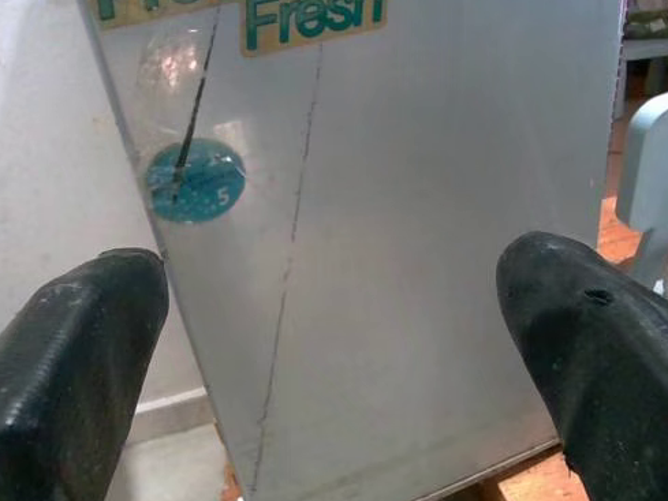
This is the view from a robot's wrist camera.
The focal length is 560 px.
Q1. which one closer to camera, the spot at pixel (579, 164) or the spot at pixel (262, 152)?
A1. spot at pixel (262, 152)

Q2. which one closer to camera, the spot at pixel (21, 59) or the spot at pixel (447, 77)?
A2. spot at pixel (447, 77)

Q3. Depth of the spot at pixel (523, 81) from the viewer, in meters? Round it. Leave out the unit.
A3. 0.46

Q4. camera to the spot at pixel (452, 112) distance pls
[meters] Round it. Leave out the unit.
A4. 0.45

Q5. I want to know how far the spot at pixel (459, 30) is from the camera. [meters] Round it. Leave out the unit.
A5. 0.42

